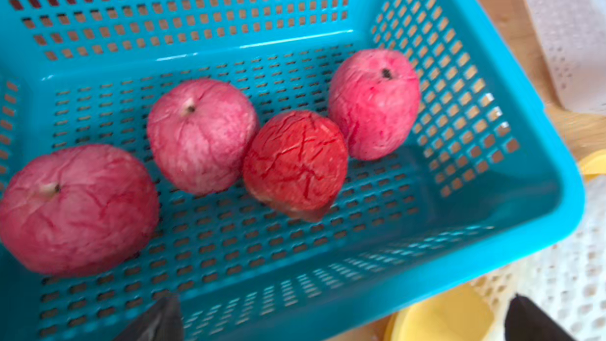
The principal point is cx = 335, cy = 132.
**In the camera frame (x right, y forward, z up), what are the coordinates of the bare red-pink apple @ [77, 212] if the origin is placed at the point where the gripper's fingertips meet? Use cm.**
[-13.2, 6.9, 1.0]

